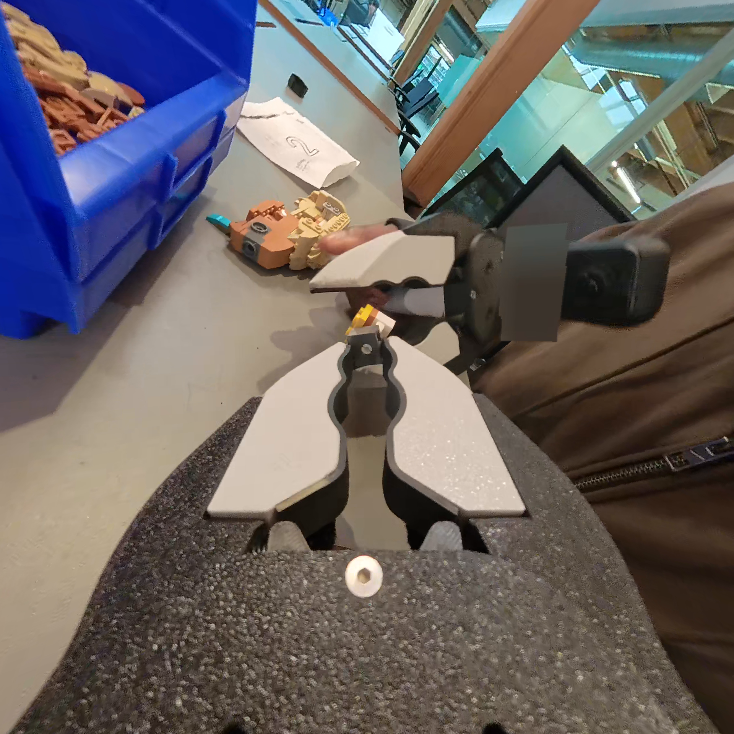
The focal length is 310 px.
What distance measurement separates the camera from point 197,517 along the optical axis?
62 mm

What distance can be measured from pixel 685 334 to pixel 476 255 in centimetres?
16.0

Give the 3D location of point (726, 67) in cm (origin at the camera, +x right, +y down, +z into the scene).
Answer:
(277.8, -230.9, 237.7)

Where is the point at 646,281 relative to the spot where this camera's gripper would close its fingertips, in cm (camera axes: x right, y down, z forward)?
(13.5, -3.2, 0.4)

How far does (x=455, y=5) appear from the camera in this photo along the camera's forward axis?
460.5cm

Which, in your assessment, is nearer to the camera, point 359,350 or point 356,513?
point 359,350

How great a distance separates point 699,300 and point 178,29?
38.6 centimetres

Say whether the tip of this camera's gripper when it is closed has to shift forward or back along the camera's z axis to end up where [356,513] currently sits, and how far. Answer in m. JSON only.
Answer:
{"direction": "forward", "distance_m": 0.028}

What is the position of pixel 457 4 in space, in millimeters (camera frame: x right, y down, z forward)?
(1356, -5420, 4598)

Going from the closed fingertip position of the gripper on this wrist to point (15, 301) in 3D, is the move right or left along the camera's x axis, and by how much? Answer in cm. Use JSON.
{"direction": "left", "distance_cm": 11.6}

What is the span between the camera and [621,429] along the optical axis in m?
0.213

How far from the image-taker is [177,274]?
0.607ft

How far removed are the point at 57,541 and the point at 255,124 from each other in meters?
0.433

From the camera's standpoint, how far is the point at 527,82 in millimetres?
1251

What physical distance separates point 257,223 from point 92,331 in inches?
5.26

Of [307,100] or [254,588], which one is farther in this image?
[307,100]

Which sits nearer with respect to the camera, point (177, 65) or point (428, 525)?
point (428, 525)

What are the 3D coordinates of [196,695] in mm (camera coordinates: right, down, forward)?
(-21, 41, 39)

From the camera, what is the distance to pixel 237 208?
10.17 inches

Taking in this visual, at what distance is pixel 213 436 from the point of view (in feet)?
0.265

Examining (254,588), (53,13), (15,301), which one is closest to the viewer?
(254,588)

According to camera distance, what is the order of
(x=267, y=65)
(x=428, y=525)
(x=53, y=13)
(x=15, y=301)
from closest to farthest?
(x=428, y=525), (x=15, y=301), (x=53, y=13), (x=267, y=65)

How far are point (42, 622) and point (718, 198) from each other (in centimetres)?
46.1

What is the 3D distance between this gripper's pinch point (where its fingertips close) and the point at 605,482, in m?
0.186

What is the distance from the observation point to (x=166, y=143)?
121 mm

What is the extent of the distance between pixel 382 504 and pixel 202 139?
0.223 meters

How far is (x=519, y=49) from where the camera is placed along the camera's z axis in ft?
3.852
